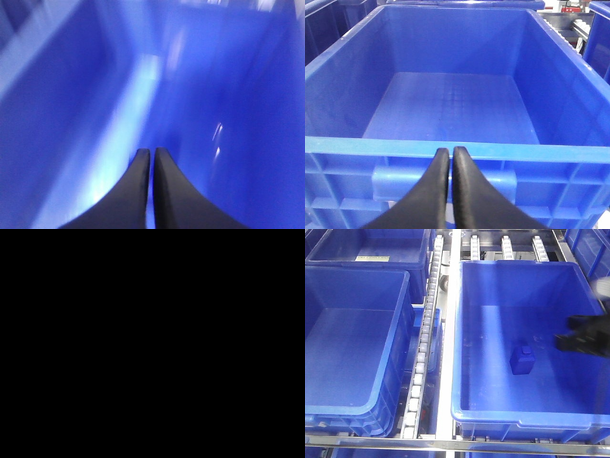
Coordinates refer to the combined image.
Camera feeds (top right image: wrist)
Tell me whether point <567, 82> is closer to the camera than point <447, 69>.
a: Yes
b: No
a
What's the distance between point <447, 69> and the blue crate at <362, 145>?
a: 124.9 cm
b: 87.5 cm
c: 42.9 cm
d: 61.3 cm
c
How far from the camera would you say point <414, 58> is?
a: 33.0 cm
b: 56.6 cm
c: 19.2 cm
b
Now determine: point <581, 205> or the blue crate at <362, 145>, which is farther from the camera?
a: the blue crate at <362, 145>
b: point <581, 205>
b
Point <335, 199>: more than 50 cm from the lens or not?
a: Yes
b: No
b
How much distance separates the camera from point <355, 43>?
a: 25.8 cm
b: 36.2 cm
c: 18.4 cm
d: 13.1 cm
b
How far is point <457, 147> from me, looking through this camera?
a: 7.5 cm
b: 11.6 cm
b
